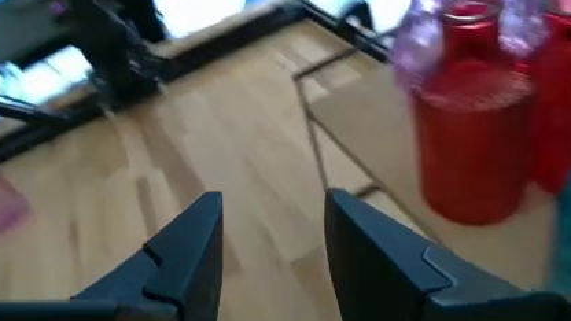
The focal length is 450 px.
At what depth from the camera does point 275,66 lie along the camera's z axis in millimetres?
760

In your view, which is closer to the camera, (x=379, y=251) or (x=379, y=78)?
(x=379, y=251)

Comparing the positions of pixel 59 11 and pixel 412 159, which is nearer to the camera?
pixel 412 159

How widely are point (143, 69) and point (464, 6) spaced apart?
0.665m

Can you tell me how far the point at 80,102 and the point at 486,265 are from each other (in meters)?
0.761

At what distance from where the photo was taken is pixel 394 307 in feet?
0.239

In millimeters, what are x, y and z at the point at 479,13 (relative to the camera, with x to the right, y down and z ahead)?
(95, -73, 227)

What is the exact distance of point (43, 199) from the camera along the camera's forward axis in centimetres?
64.1

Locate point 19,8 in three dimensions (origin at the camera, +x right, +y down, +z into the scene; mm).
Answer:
(-809, -461, 1237)

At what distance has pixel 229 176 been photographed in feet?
1.908

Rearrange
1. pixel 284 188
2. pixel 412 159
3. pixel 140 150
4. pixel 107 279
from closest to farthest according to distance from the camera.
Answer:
pixel 107 279 < pixel 412 159 < pixel 284 188 < pixel 140 150

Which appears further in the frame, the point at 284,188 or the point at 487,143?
the point at 284,188

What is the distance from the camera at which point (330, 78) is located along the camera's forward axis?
687 mm

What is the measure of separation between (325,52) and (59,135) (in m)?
0.499

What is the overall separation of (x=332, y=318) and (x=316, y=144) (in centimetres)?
23.7

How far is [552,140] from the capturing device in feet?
0.852

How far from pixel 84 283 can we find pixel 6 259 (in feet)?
0.499

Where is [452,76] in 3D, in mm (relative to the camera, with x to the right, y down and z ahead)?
(85, -44, 238)

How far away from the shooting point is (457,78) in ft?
0.778

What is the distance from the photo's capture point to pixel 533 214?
27.5 cm

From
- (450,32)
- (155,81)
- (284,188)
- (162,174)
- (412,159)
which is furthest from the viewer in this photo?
(155,81)

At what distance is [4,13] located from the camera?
4.099 ft

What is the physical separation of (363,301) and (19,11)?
1.465 meters
